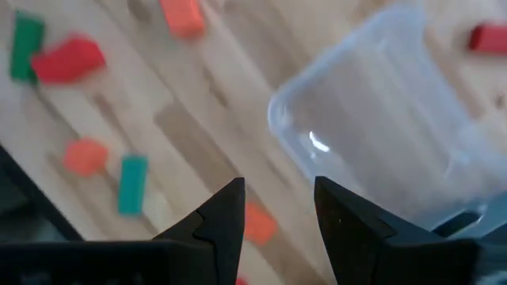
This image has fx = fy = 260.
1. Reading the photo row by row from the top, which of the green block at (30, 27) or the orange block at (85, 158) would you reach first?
the green block
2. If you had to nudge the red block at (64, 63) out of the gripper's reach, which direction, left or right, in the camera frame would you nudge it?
left
